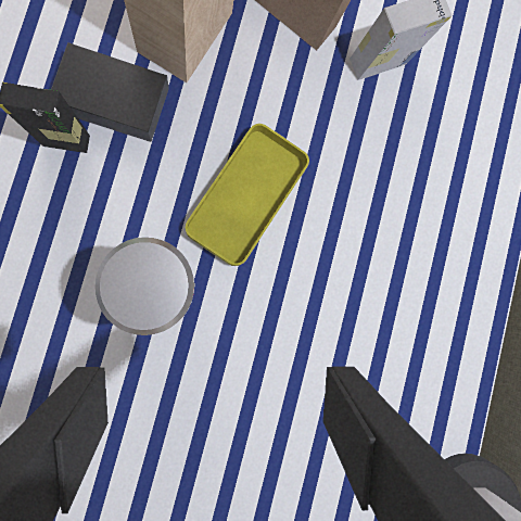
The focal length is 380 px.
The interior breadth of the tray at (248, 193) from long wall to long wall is 2.5 in.
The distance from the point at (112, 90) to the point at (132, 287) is 8.3 in.
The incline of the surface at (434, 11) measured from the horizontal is 0 deg.
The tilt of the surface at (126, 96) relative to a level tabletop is 0 deg.
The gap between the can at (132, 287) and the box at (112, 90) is 4.4 in.
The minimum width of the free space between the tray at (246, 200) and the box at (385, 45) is 4.2 in.
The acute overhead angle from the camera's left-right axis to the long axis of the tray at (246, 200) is 57 deg.
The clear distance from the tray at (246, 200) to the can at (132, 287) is 0.8 in.
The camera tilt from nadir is 10 deg.
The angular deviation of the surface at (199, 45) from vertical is 0 deg.
